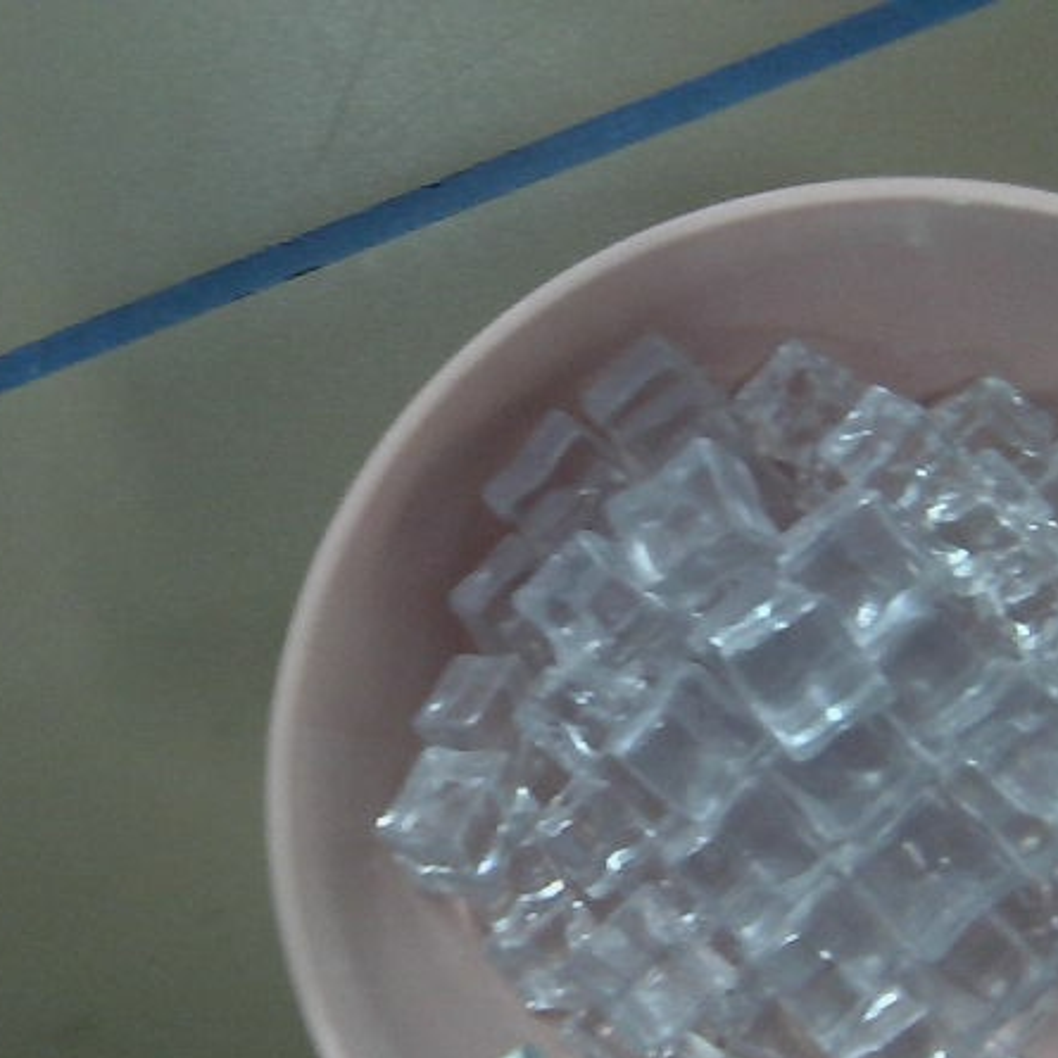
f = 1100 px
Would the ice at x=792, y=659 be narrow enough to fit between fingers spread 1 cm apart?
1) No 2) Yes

1

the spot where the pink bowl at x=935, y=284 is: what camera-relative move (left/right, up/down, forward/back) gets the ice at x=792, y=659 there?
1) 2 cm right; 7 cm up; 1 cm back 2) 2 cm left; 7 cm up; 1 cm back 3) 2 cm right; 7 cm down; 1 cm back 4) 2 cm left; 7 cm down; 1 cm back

1

